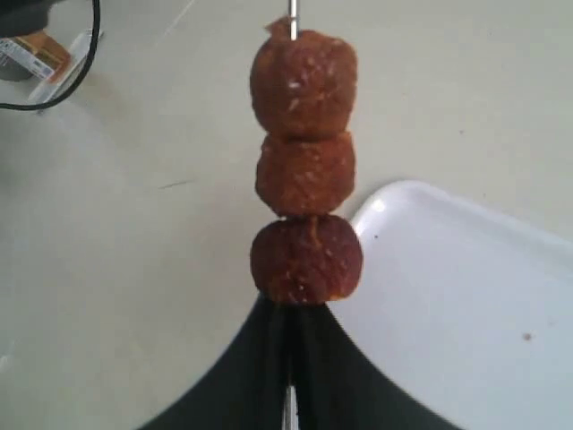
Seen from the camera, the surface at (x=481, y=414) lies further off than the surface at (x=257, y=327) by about 11.6 cm.
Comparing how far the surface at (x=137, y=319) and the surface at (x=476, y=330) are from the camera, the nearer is the surface at (x=476, y=330).
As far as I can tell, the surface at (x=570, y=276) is 21.7 cm from the camera.
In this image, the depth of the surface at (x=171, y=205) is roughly 47.3 cm.
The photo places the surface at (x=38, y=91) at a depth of 106.3 cm.
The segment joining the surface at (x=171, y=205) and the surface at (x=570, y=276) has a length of 36.7 cm.
